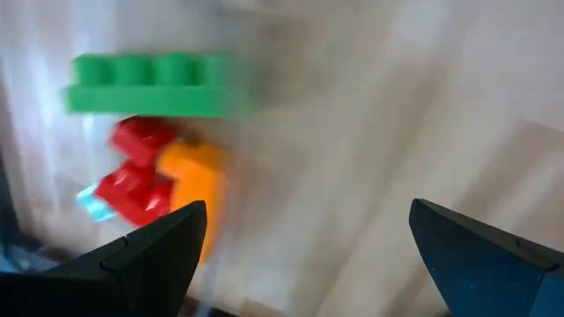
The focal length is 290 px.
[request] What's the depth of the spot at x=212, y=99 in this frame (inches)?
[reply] 6.9in
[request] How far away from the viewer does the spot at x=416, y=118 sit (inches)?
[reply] 7.3in
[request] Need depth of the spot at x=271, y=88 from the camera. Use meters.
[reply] 0.198m
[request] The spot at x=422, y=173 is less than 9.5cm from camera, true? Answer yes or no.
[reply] No
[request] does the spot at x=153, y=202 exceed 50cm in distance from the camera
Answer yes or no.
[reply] No
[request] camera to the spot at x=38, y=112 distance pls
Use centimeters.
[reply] 25.2cm
